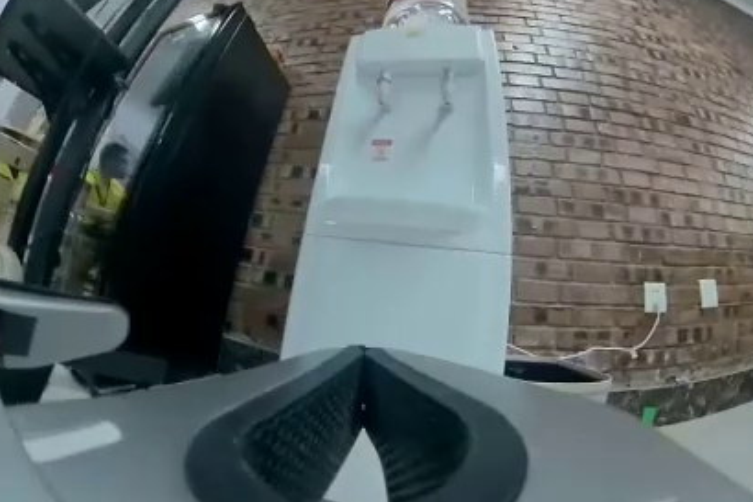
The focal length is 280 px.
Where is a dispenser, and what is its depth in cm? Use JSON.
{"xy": [410, 210], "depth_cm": 35.8}
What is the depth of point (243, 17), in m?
0.677
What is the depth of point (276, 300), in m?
0.777
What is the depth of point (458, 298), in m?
0.326
